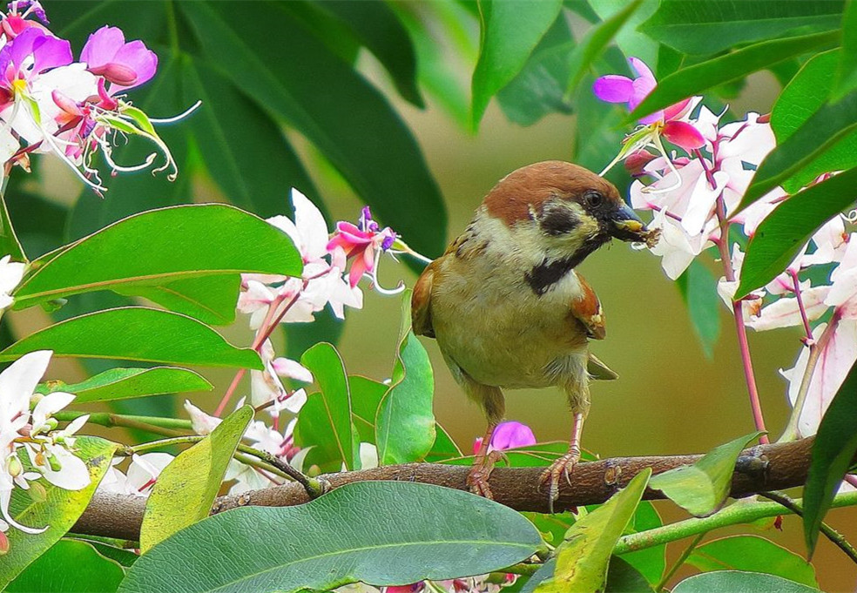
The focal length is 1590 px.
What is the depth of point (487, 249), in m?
0.627
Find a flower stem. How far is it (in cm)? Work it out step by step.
Position in the image: (740, 324)
Edge pixels: (718, 197), (763, 444)
Size in the image = √((763 - 718)² + (444 - 197)²) = 251 px
Physical size ≈ 7.0 cm
Depth = focal length · physical size / size in the image = 1590 · 7.0 / 251 = 44.3 cm
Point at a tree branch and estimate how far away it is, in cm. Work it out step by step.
Position in the image: (505, 484)
Edge pixels: (82, 515), (808, 463)
Size in the image = √((808 - 82)² + (515 - 463)²) = 728 px
Physical size ≈ 19.2 cm
Depth = focal length · physical size / size in the image = 1590 · 19.2 / 728 = 41.9 cm
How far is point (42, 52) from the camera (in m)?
0.417
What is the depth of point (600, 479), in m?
0.414
